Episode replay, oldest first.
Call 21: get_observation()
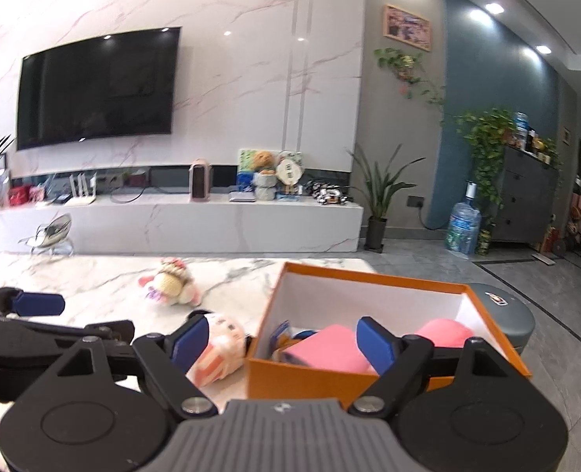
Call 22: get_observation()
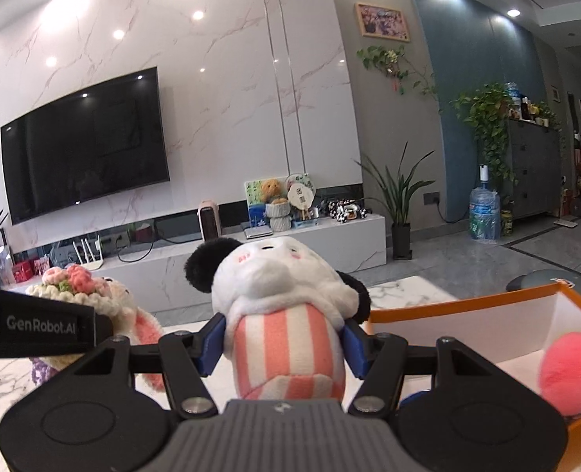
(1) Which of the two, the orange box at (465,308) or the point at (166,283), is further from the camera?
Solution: The point at (166,283)
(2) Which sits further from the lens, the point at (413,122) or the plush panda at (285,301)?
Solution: The point at (413,122)
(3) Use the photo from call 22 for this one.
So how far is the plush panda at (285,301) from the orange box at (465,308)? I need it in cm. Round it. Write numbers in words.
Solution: Twenty-eight centimetres
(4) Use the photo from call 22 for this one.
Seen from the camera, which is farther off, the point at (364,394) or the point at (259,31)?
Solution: The point at (259,31)
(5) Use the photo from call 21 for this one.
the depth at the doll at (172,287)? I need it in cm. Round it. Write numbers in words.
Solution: Forty-four centimetres
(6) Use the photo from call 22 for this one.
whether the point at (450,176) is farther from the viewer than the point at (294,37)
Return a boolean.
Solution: True
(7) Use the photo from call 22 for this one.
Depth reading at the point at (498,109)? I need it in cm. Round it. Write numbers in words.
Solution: One hundred seventy-five centimetres
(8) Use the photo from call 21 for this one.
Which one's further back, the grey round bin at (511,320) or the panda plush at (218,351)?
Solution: The grey round bin
